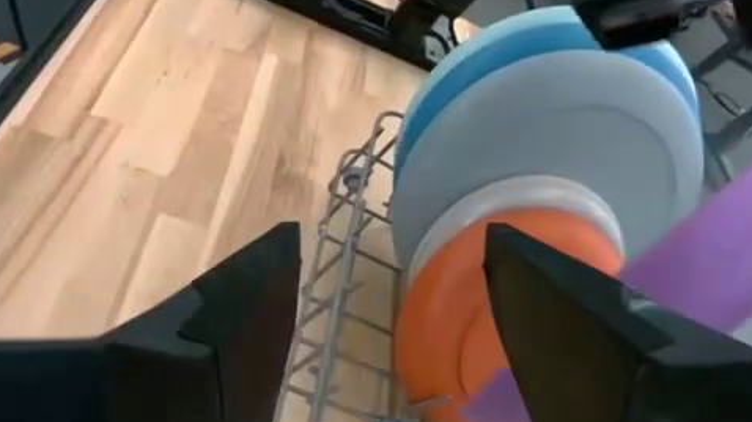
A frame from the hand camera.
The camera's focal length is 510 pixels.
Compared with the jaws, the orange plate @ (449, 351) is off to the right.
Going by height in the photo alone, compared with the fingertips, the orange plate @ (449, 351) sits lower.
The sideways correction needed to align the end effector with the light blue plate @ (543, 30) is 5.5 in to the right.
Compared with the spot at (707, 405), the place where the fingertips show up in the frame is higher.
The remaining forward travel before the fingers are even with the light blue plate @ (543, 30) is 11.7 in.
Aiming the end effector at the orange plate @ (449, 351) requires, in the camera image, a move down.
